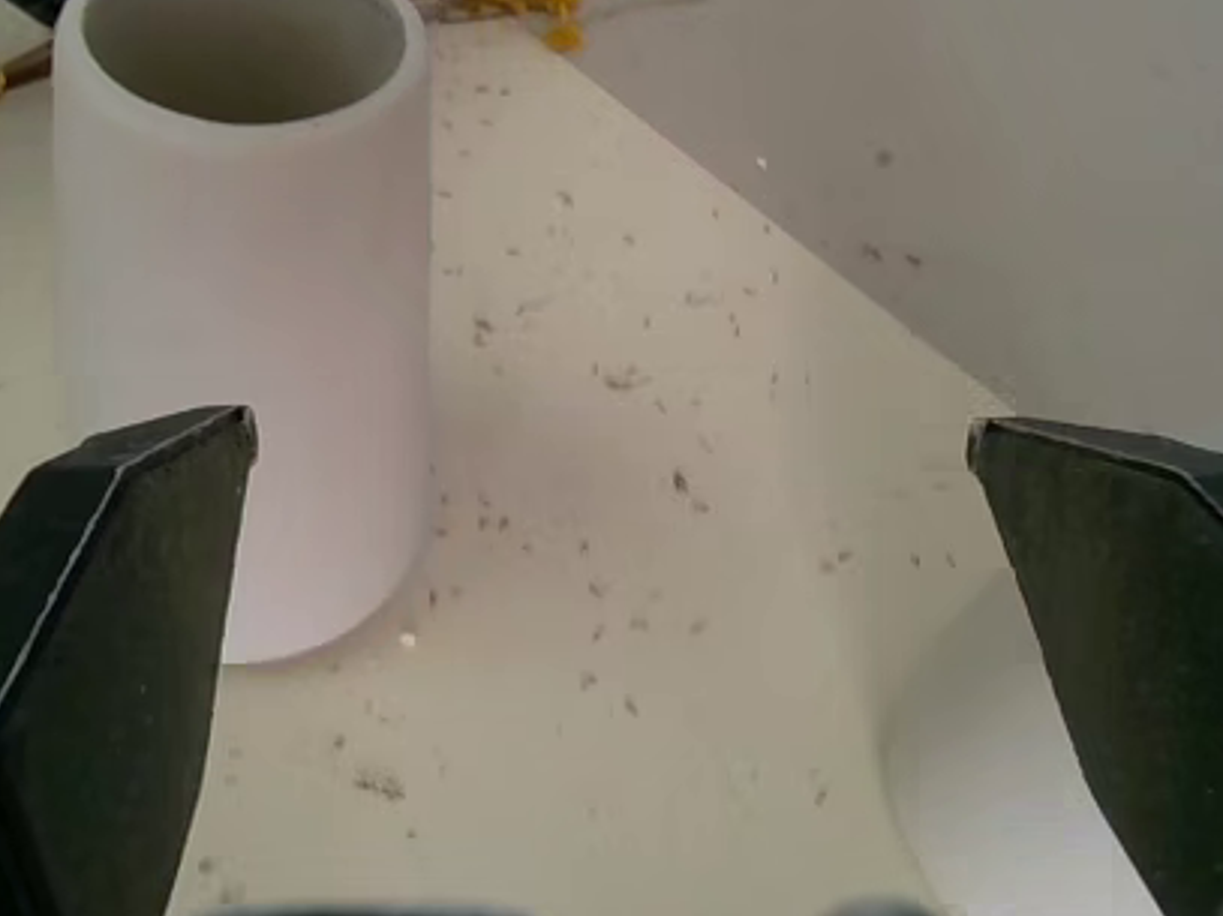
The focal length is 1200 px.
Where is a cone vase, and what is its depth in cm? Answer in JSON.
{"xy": [244, 283], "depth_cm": 17.8}
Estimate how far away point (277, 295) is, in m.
0.182
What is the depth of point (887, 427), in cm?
34.2
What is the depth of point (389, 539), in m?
0.250
